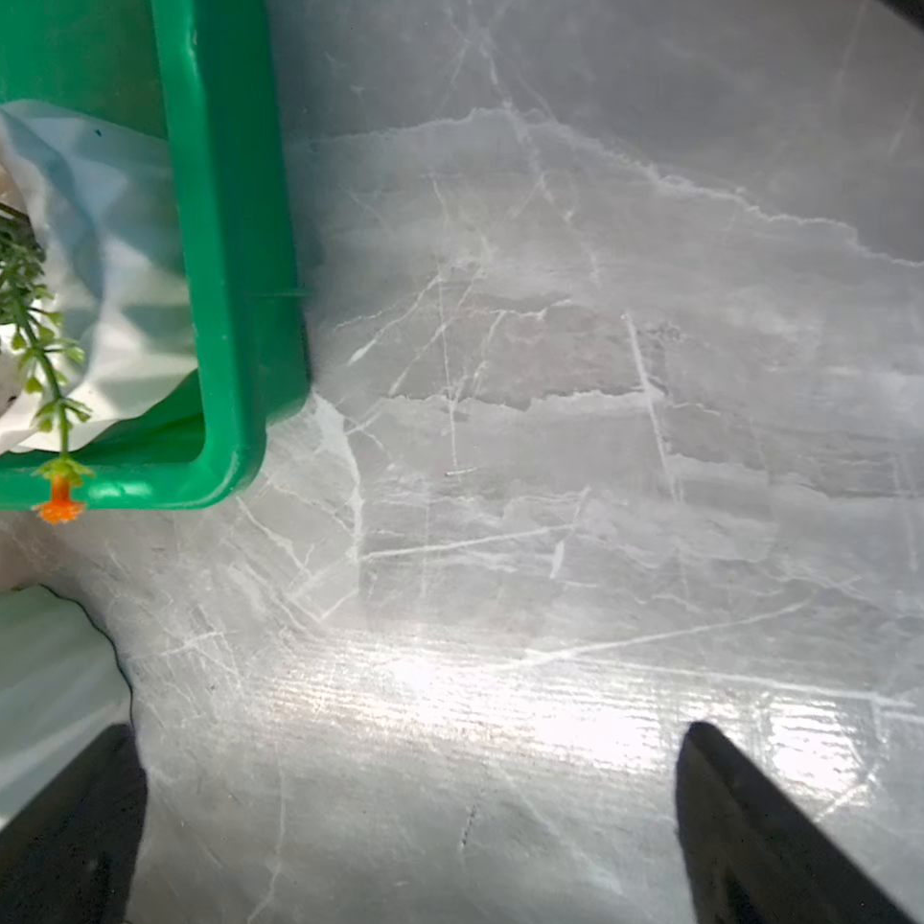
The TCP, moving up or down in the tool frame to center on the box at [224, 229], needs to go 5 cm up.
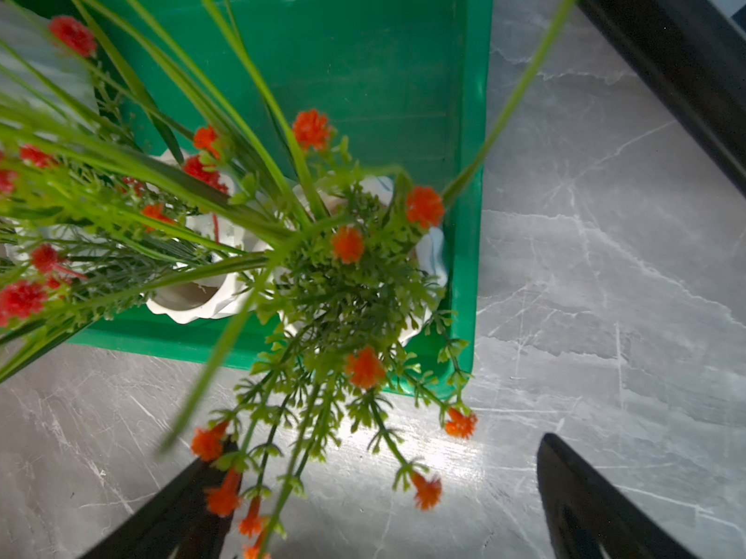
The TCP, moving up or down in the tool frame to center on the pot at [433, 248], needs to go 3 cm up.
